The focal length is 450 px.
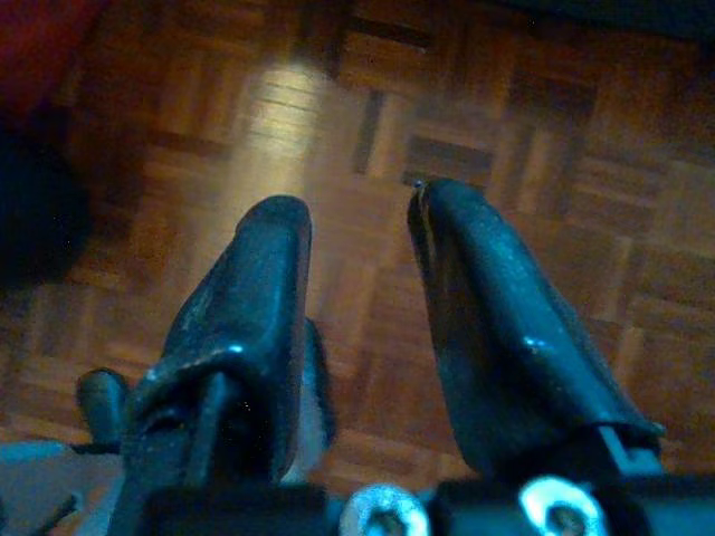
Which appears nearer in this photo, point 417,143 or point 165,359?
point 165,359

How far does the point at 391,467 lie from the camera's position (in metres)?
0.689

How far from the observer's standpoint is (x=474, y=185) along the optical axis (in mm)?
678

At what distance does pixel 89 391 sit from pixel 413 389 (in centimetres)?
48.9

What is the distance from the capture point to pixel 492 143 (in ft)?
2.219

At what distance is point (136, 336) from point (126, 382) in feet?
0.238

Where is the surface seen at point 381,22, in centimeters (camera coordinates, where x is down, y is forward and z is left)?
(-36.7, 67.1, -4.1)

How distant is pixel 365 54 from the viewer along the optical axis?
2.206 ft

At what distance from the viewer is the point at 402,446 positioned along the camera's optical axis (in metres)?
0.687

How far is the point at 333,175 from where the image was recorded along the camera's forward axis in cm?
67.6

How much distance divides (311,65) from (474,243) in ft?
2.228

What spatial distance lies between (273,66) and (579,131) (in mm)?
476

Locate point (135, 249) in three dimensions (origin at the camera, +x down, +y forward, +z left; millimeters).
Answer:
(-24, 683, 335)

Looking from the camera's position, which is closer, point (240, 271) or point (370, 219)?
point (240, 271)

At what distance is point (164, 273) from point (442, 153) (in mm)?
461

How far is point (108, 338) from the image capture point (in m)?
0.685

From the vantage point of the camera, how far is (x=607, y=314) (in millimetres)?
683

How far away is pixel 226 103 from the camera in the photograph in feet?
2.212

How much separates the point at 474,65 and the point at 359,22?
18.6cm

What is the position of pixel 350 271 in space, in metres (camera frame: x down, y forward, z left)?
(0.011, 0.680, 0.007)
